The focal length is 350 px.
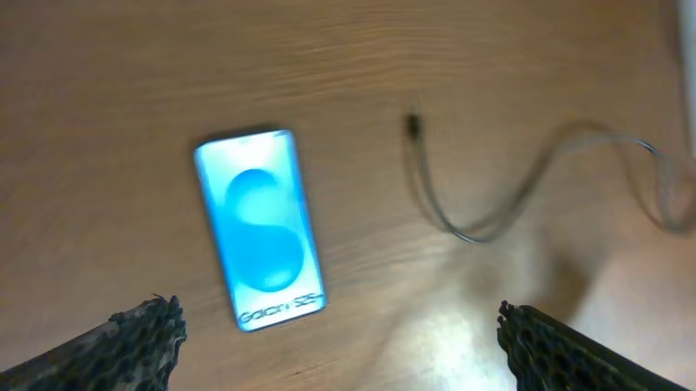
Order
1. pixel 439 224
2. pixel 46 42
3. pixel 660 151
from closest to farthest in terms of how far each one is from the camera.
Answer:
pixel 46 42 → pixel 439 224 → pixel 660 151

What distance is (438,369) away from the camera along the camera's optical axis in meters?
0.35

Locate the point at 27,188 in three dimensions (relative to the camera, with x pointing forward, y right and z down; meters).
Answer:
(0.249, -0.228, -0.005)

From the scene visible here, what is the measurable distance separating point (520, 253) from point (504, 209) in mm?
53

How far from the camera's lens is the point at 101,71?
0.26 metres

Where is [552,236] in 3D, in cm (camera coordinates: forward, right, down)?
(38.2, 22.3, 4.4)

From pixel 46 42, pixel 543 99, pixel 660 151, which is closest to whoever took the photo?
pixel 46 42

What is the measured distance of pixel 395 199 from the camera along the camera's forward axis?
1.075ft

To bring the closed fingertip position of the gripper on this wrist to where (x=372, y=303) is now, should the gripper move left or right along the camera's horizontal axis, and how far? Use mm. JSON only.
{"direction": "right", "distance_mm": 23}

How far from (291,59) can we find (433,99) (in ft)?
0.44

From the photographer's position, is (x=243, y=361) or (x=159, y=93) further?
(x=243, y=361)

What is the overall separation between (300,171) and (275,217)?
0.148 feet

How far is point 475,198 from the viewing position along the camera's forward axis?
0.35 m

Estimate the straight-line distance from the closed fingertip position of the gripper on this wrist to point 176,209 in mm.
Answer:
227

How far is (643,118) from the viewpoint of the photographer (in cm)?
41.1

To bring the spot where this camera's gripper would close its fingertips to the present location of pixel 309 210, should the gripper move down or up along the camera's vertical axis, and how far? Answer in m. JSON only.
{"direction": "up", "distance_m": 0.022}

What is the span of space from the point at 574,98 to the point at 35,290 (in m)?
0.52

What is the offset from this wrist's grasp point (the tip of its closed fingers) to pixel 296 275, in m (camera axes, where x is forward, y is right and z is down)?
(0.202, -0.043, 0.033)

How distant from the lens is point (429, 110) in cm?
33.3

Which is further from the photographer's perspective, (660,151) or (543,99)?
(660,151)

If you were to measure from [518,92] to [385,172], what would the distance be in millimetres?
168

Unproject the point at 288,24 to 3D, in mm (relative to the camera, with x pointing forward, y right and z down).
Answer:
(293, -50, -143)

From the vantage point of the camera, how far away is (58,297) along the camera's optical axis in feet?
0.84

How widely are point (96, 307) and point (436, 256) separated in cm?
28.8

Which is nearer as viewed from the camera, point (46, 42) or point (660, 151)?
point (46, 42)

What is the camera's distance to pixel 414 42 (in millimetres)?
326

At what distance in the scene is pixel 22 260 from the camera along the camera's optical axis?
25.0 centimetres
